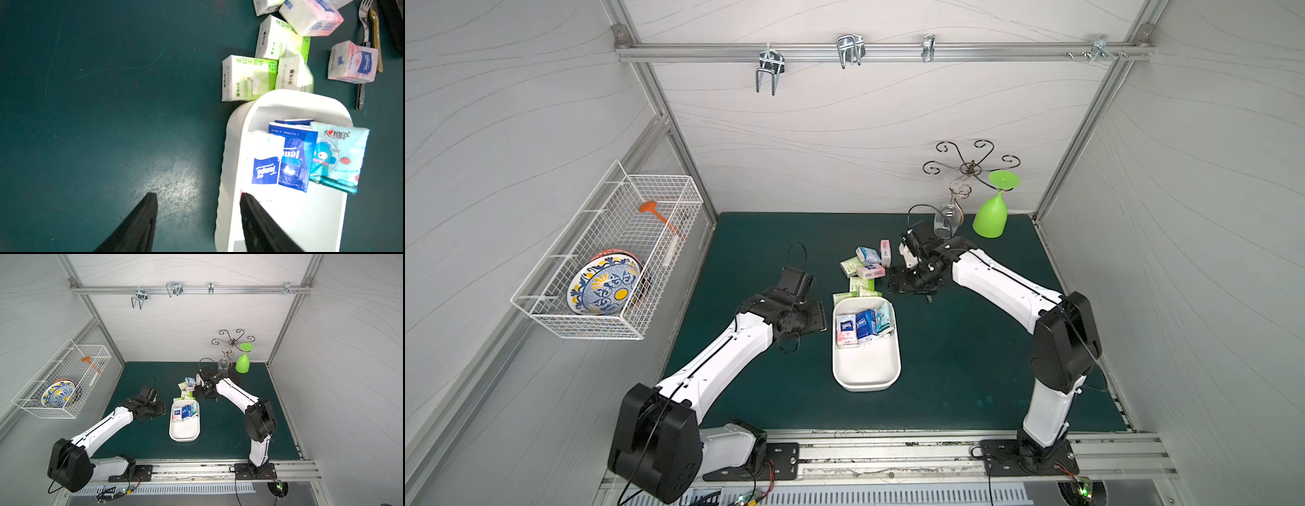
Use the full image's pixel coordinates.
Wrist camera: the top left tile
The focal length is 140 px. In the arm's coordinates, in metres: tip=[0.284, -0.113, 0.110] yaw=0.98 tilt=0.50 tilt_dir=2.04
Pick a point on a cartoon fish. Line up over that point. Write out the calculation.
Cartoon fish: pixel (339, 157)
Where the gripper would land: (181, 160)
Error right in the picture ≈ 0.172 m
Error up in the picture ≈ 0.009 m
Picture right, in the arm's axes = (cos(yaw), sin(yaw)) = (cos(0.98), sin(0.98)) = (0.557, 0.830)
Picture up, in the arm's axes = (-sin(yaw), cos(yaw)) = (-0.830, 0.557)
Move = error right · picture right + error up · picture up = 0.172 · (0.557, 0.830) + 0.009 · (-0.830, 0.557) = (0.088, 0.148) m
New position = tip + move = (0.284, -0.113) + (0.088, 0.148) = (0.372, 0.035) m
Length of the move = √(0.088² + 0.148²) = 0.172 m
Lined up already (within 0.02 m)? 0.172 ≥ 0.02, so no
